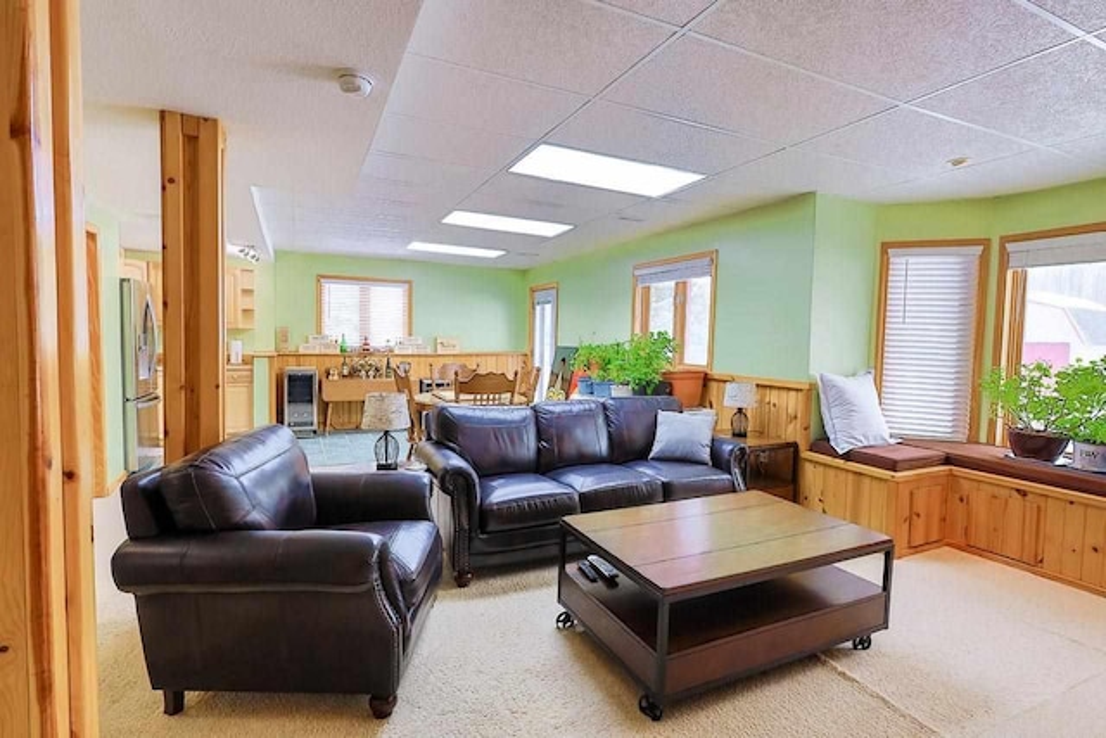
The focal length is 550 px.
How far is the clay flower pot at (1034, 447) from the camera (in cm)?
320.9
